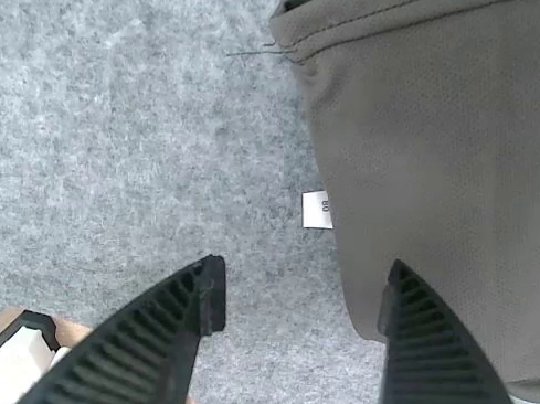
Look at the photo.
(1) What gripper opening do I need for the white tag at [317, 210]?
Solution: Approximately 11 millimetres
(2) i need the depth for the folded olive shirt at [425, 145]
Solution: Approximately 170 millimetres
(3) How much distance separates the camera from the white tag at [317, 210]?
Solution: Approximately 195 millimetres
